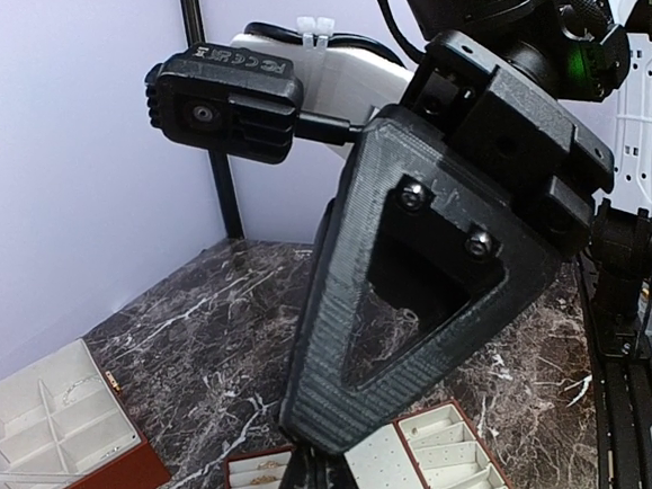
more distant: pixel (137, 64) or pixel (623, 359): Pixel (137, 64)
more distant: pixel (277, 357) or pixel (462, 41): Pixel (277, 357)
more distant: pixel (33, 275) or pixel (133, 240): Pixel (133, 240)
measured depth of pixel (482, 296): 9 centimetres
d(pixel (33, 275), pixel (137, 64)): 44 centimetres
